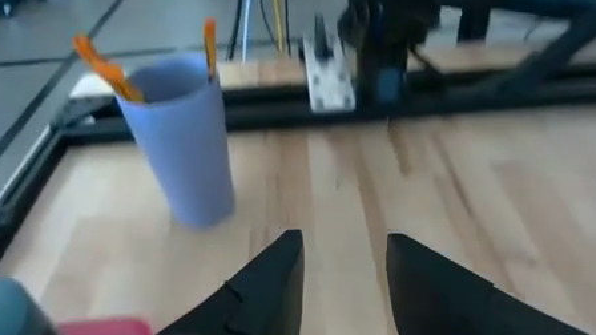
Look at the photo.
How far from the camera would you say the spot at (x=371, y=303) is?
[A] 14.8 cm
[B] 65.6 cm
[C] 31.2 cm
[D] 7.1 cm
[C]
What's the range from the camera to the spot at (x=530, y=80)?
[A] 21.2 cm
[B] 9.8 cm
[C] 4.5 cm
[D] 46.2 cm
[D]
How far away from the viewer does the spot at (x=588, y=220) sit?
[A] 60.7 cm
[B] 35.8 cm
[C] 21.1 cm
[B]
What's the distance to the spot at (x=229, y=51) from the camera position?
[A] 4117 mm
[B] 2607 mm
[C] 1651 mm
[B]
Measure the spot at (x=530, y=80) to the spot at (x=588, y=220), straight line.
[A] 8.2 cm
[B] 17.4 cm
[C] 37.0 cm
[B]
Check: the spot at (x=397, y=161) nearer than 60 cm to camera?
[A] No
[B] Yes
[B]
